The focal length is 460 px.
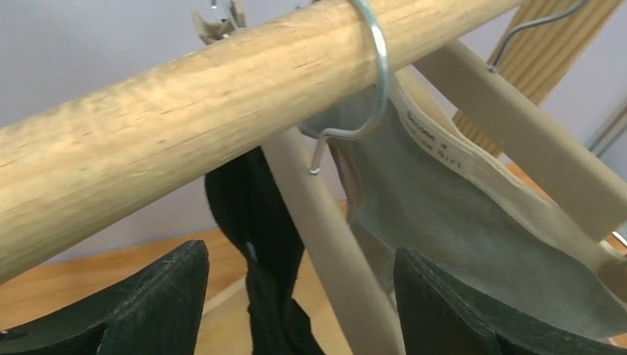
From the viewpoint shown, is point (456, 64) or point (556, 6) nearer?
point (456, 64)

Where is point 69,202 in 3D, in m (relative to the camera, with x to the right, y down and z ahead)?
(-0.048, 0.005, 0.087)

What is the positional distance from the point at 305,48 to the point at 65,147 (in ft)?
0.198

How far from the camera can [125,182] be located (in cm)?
9.3

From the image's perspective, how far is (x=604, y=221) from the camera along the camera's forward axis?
210mm

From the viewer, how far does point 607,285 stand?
22.4cm

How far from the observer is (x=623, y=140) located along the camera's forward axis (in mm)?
890

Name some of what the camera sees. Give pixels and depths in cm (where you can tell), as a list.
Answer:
- wooden rod [155,136]: 9.5 cm
- beige hanger [336,264]

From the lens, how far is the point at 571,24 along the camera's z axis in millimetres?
279

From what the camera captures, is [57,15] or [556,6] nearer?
[556,6]

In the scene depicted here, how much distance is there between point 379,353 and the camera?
0.159 m

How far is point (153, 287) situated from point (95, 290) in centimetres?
62.3

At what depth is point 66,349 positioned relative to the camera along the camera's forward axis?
0.063 meters

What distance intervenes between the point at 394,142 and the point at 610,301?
0.505 feet

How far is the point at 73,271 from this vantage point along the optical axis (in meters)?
0.653

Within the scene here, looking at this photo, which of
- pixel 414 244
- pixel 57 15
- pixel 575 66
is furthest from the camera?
pixel 575 66

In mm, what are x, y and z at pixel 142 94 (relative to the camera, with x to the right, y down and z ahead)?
(-37, -18, 97)

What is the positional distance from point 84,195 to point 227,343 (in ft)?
1.885
